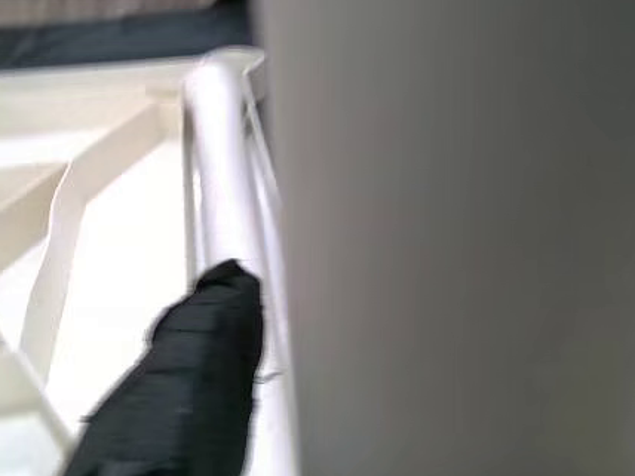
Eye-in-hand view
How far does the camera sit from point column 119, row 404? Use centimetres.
6.9 centimetres.
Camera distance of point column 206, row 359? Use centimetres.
7.6 centimetres.
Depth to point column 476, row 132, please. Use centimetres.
4.5 centimetres.
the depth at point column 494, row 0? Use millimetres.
40 millimetres.
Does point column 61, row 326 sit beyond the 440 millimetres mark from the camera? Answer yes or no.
No.
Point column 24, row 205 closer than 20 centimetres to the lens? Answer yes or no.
No.
